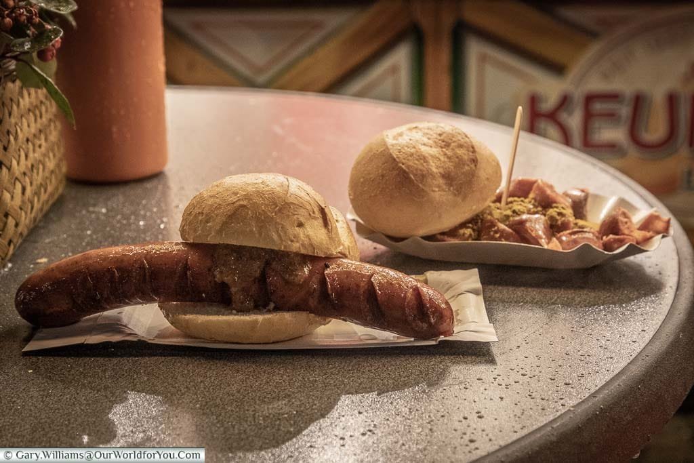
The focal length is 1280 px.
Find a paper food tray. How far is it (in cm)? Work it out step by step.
Position in the image: (321, 338)
Edges: (26, 345), (484, 314)
Size in the image = √((484 - 26)² + (345 - 314)²) = 459 px
Physical size ≈ 21.4 cm
Distance from the camera = focal length × physical size / size in the image = 1280 × 21.4 / 459 = 59.7 cm
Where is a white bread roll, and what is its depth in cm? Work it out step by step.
Position in the image: (266, 229)
Edges: (211, 339), (296, 179)
Size in the image = √((296 - 211)² + (339 - 179)²) = 181 px
Physical size ≈ 8.2 cm
Distance from the camera = focal length × physical size / size in the image = 1280 × 8.2 / 181 = 58.0 cm
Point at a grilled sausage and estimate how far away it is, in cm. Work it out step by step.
Position in the image: (233, 287)
Edges: (32, 277), (448, 305)
Size in the image = √((448 - 32)² + (305 - 277)²) = 417 px
Physical size ≈ 19.0 cm
Distance from the camera = focal length × physical size / size in the image = 1280 × 19.0 / 417 = 58.3 cm
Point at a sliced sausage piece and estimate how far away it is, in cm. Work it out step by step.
Position in the image: (532, 229)
Edges: (510, 220), (555, 247)
Size in the image = √((555 - 510)² + (247 - 220)²) = 52 px
Physical size ≈ 2.7 cm
Distance from the camera = focal length × physical size / size in the image = 1280 × 2.7 / 52 = 66.5 cm
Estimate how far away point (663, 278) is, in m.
0.656
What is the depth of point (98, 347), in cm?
58.9
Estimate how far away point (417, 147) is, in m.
0.666
